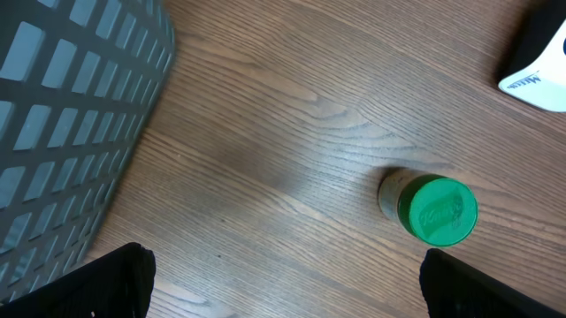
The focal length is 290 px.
The longest side of the jar is approximately 10.0 cm.
The estimated width of the jar is 6.0 cm.
The camera is separated from the jar by 26.2 cm.
